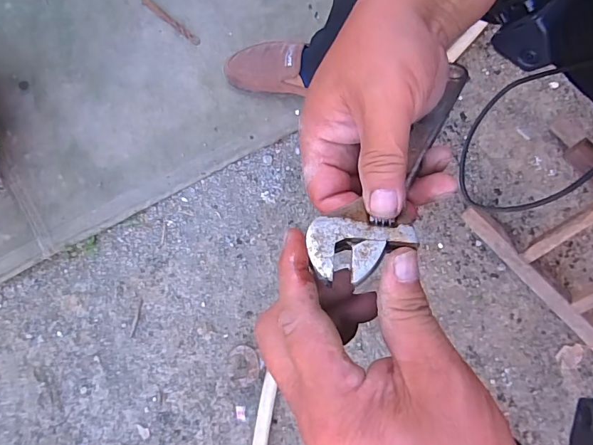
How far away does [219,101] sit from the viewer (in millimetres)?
713

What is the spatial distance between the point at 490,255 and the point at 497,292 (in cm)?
5.9

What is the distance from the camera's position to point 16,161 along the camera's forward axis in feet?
2.239

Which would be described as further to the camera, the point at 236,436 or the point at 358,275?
the point at 236,436

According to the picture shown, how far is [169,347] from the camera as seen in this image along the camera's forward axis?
0.673m

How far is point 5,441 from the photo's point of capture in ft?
2.080

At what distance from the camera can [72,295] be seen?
0.678 m

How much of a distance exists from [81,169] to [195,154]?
0.602 feet

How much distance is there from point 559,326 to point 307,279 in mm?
663

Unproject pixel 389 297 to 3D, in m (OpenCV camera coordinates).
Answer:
(0.043, 0.034, 0.201)

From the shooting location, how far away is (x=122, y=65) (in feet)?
2.351

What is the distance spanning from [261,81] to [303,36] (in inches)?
5.65

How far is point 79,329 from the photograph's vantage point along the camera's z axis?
0.671m

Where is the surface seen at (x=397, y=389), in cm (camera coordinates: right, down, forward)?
(4.2, 6.9, 18.4)

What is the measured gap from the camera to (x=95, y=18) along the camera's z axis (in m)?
0.727

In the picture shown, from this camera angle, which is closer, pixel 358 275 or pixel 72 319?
pixel 358 275

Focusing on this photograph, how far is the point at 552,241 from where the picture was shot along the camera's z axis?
63.8 centimetres

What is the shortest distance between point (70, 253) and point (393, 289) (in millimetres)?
628

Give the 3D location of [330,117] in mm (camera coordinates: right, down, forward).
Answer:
(18, -55, 220)

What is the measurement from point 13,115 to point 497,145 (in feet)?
2.709

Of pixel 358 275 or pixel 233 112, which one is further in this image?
pixel 233 112
